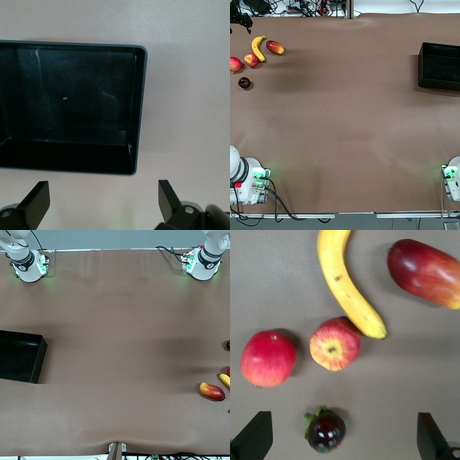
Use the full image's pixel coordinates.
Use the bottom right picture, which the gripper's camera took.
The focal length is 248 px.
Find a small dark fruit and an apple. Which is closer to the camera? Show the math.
Small dark fruit: at (325, 429), depth ≈ 37.2 cm
Apple: at (336, 343), depth ≈ 32.1 cm
Depths: 32.1 < 37.2
Answer: apple
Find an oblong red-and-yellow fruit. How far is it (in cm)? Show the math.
Position in the image: (429, 273)
Opposite edges: (420, 297), (440, 250)
Span in the image = √((440 − 420)² + (297 − 250)²) = 51 px
True span ≈ 6.1 cm
Depth = focal length × true span ÷ span in the image = 248 × 6.1 ÷ 51 = 29.7 cm
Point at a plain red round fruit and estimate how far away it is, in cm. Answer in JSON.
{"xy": [267, 358], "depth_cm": 32.7}
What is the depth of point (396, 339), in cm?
37.7
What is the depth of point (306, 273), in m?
0.363
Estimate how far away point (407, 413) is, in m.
0.403
